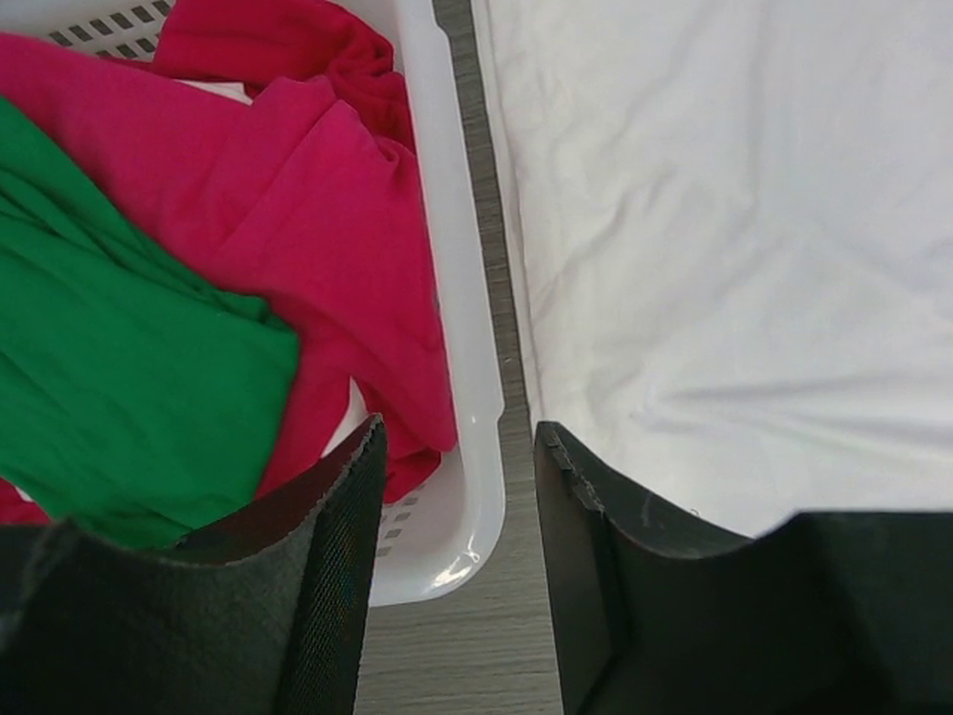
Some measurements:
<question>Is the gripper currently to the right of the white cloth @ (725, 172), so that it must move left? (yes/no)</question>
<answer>No</answer>
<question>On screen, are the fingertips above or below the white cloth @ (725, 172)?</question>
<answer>In the photo, the fingertips are below the white cloth @ (725, 172).</answer>
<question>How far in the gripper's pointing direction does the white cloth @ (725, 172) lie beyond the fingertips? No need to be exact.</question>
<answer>Looks like 17 centimeters.</answer>
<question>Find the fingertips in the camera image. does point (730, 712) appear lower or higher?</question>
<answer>In the camera image, point (730, 712) appears lower than the fingertips.</answer>
